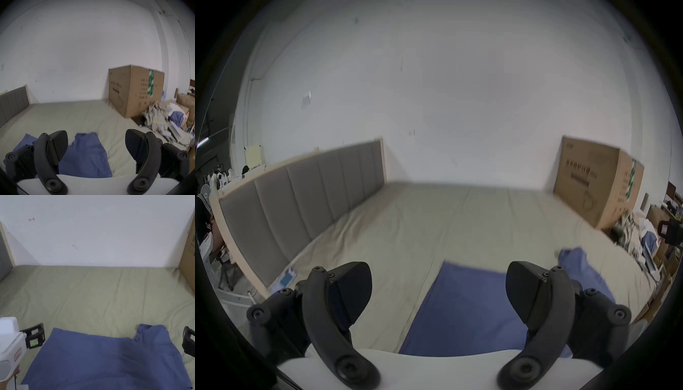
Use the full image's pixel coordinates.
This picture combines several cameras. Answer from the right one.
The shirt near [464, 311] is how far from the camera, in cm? 28.2 centimetres
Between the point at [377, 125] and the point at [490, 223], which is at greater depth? the point at [377, 125]
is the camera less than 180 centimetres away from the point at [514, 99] yes
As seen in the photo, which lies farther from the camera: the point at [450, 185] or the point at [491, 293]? the point at [450, 185]
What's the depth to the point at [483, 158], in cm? 104.6 centimetres
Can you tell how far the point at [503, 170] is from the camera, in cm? 105.3 centimetres
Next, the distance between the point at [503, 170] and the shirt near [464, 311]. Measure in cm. 101.7 centimetres
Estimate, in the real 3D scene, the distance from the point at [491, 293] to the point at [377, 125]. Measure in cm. 130.4 centimetres
